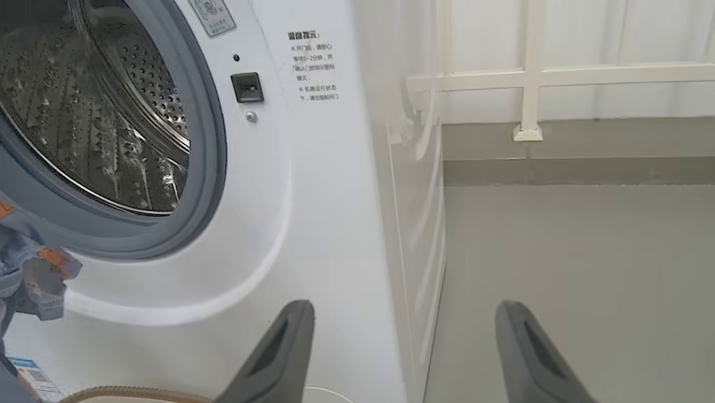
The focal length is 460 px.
[request] Give me the range from the camera to the spot at 237,30.
a. 33.1 cm
b. 16.0 cm
[reply] a.
[request] For this image, determine the depth of the spot at 697,97.
a. 15.0 cm
b. 29.2 cm
c. 110.5 cm
d. 56.8 cm
[reply] c.
[request] Find the depth of the spot at 154,275.
a. 29.6 cm
b. 48.7 cm
c. 131.6 cm
d. 80.0 cm
[reply] b.
[request] How much further from the lens than the spot at 331,38 is the spot at 574,192?
a. 47.2 cm
b. 72.3 cm
c. 110.9 cm
[reply] b.
